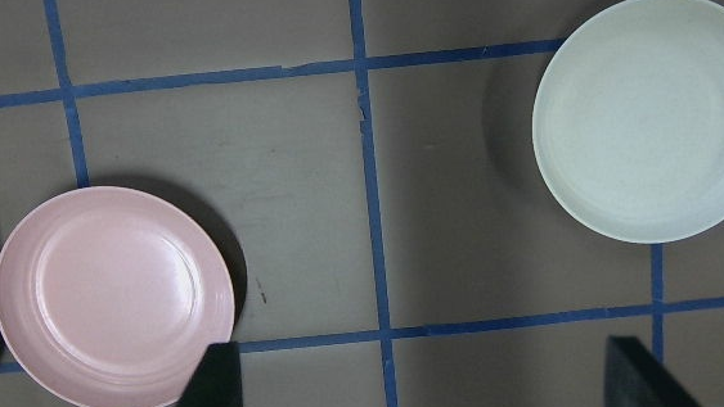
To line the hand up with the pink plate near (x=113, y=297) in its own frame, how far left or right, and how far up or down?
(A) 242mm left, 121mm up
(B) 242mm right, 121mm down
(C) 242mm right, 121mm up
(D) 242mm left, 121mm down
(D)
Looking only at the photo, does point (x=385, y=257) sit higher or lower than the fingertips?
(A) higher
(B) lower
(A)
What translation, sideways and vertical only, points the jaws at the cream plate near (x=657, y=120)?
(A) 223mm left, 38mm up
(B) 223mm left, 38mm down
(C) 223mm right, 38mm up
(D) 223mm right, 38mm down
(C)
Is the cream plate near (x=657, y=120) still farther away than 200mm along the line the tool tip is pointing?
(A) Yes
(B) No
(A)
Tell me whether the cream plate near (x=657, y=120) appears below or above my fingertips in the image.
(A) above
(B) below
(A)
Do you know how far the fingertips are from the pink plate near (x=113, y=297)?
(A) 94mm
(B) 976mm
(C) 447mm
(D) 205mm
(C)
